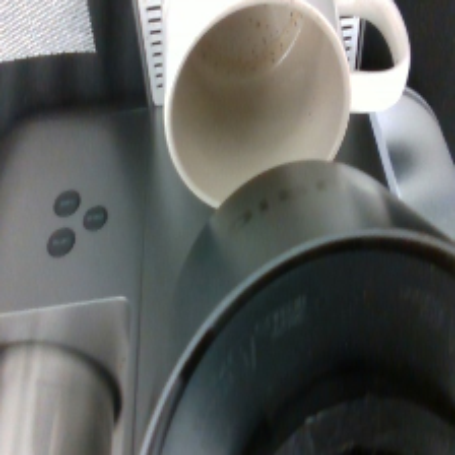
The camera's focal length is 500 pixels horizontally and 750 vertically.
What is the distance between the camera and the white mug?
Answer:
It's about 13 inches away.
